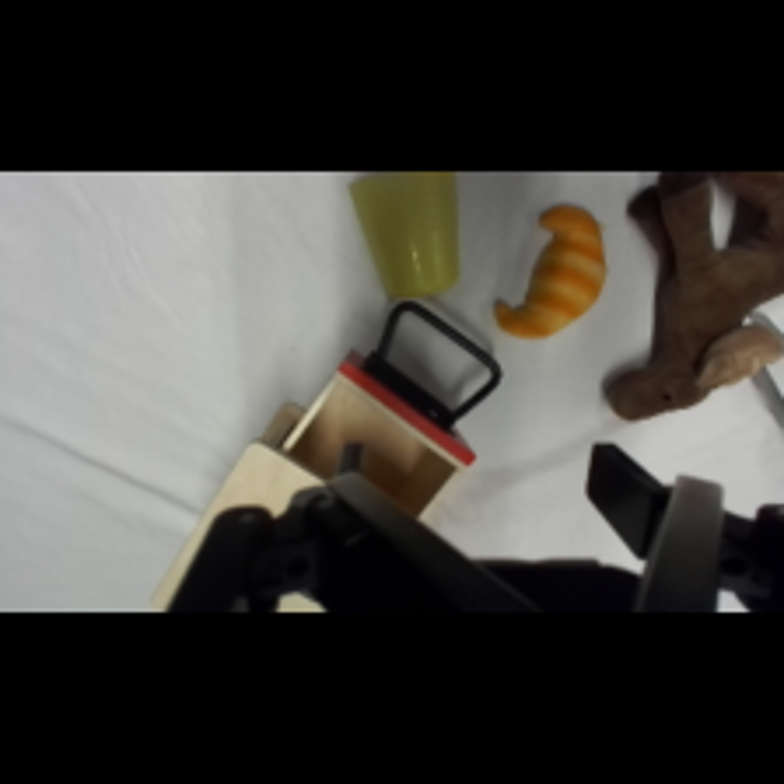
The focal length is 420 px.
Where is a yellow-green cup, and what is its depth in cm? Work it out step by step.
Position in the image: (411, 218)
Edges: (365, 234), (456, 234)
Size in pixels = 456 - 365 = 91 px
Actual size ~ 6.6 cm
Depth = focal length * actual size / size in pixels = 420 * 6.6 / 91 = 30.5 cm
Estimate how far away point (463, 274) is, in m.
0.36
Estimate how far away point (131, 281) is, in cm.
36.6
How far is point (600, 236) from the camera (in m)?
0.34
